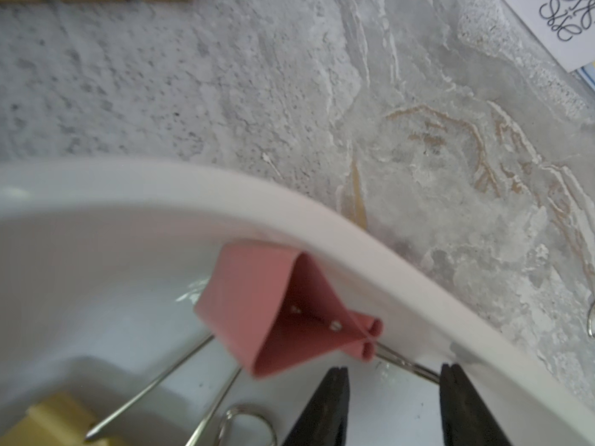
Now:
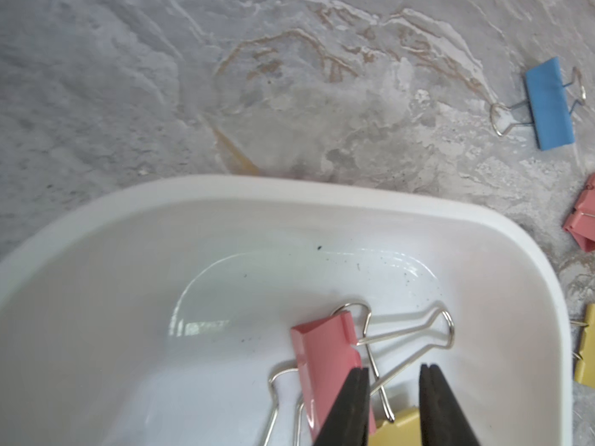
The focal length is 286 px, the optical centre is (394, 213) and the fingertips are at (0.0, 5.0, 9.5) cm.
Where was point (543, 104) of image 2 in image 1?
out of view
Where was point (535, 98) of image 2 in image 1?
out of view
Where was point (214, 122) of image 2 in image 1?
[358, 156]
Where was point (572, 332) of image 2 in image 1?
out of view
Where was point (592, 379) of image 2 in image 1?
out of view
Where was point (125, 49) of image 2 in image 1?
[329, 47]
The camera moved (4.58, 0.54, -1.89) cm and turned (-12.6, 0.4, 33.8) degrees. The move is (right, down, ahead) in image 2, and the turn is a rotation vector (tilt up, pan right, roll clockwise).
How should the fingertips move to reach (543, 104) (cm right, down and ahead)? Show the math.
In image 1: out of view, so can't triangulate
Depth ≈ 17.6 cm
Right of the camera ≈ 9.2 cm
Down from the camera ≈ -6.3 cm
Offset = (right, down, depth) − fingertips = (9.2, -6.3, 17.6) − (0.0, 5.0, 9.5) = (9.2, -11.3, 8.1) cm
Between the fingers? no
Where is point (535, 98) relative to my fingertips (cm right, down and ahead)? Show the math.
In image 1: out of view, so can't triangulate
Depth ≈ 17.7 cm
Right of the camera ≈ 8.8 cm
Down from the camera ≈ -6.7 cm
Offset = (right, down, depth) − fingertips = (8.8, -6.7, 17.7) − (0.0, 5.0, 9.5) = (8.8, -11.7, 8.2) cm
Between the fingers? no
